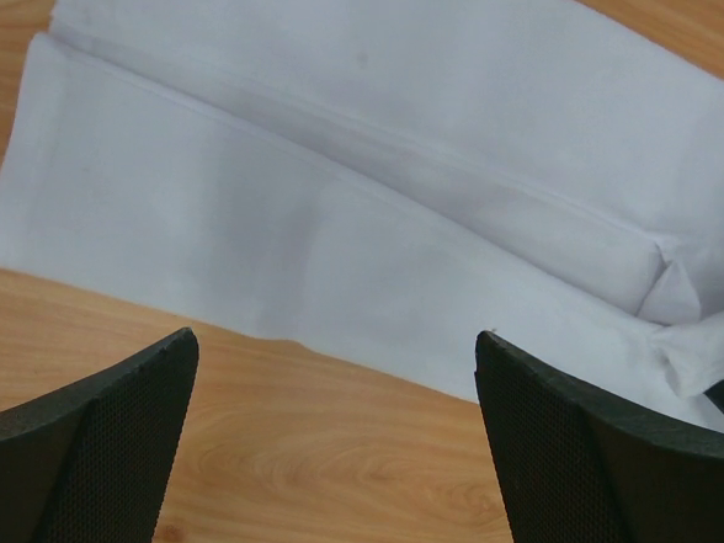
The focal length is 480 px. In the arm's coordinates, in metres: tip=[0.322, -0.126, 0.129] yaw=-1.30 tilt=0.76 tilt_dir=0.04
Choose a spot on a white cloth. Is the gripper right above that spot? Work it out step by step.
White cloth: pixel (490, 118)
Going straight down, the gripper lands at: (290, 289)
Gap right in the image ≈ 0.112 m
Gap up in the image ≈ 0.094 m
Image right, in the arm's axes = (cos(yaw), sin(yaw)) = (cos(-1.30), sin(-1.30)) = (0.267, -0.964)
Image up, in the arm's axes = (-sin(yaw), cos(yaw)) = (0.964, 0.267)
Move = gap right × image right + gap up × image up = 0.112 × (0.267, -0.964) + 0.094 × (0.964, 0.267) = (0.121, -0.083) m
Goal = tip + move = (0.322, -0.126) + (0.121, -0.083) = (0.443, -0.209) m
Distance to move = √(0.121² + (-0.083)²) = 0.147 m
Lined up (within 0.02 m)? 0.147 ≥ 0.02, so no
